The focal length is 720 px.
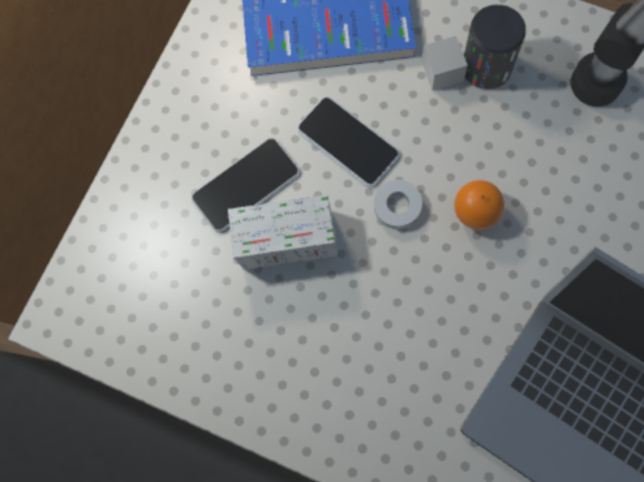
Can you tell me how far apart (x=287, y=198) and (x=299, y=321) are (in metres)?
0.18

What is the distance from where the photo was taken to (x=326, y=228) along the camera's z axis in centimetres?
93.0

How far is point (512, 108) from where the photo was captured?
1.03 metres

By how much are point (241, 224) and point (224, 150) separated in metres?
0.16

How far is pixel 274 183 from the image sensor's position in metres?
1.02

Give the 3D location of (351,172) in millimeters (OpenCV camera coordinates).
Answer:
(42, -97, 1017)

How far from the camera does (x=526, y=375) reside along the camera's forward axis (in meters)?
0.92

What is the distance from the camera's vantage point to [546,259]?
3.186 feet

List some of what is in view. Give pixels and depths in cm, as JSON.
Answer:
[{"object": "can", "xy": [493, 46], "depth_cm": 93.6}, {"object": "phone", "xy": [245, 183], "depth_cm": 102.4}, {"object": "laptop", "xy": [626, 407], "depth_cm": 90.3}]

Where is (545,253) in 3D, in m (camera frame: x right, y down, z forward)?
(0.307, 0.017, 0.974)

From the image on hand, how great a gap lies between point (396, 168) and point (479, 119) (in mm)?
141

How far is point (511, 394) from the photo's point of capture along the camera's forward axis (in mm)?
919

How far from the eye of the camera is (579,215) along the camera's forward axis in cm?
98.3

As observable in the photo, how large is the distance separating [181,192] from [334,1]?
0.36 meters

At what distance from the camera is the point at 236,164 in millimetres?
1032
